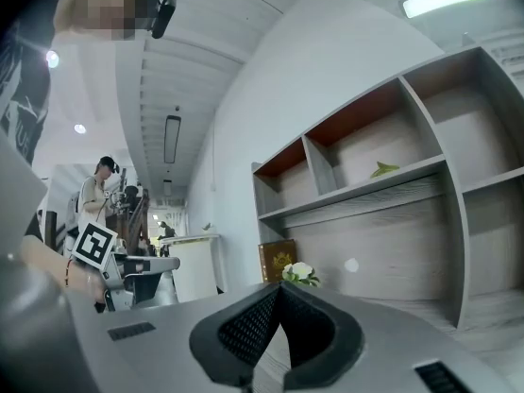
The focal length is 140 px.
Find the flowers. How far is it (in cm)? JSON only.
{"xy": [298, 273], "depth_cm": 41.9}
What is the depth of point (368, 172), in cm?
38.9
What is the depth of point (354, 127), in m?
0.385
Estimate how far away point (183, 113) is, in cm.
169.0
